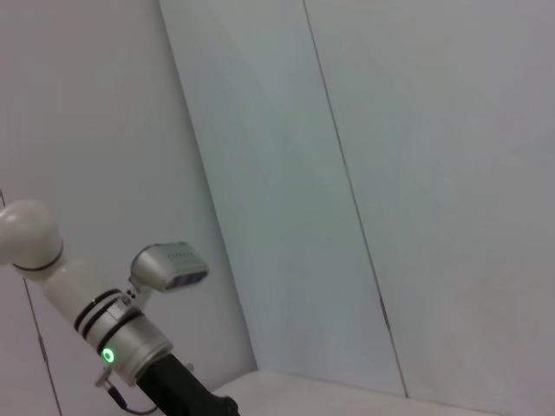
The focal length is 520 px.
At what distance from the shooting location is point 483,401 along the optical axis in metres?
0.677

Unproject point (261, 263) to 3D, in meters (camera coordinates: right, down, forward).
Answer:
(-0.042, 0.102, 1.010)

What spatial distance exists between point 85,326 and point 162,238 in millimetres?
470

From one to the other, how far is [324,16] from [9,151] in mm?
557

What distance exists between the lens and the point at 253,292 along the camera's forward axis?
3.463 ft

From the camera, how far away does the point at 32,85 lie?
0.908 meters

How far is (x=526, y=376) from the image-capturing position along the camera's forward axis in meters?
0.620

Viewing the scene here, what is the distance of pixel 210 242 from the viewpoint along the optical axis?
1106 millimetres

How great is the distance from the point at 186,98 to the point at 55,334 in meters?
0.513

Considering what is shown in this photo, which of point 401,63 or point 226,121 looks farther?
point 226,121

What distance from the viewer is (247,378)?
106.7 cm

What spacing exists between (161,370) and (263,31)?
1.794 ft

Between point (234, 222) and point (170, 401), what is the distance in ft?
1.715

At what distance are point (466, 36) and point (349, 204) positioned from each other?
289 mm

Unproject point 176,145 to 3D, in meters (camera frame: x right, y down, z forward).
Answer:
(-0.219, -0.134, 1.078)

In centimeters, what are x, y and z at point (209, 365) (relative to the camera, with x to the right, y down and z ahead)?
(-15.0, 31.5, 107.2)

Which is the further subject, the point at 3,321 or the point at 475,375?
the point at 3,321

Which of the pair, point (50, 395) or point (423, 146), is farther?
point (50, 395)

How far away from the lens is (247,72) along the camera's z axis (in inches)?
35.59

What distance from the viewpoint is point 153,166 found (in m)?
1.040

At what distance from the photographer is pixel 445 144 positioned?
0.631 metres
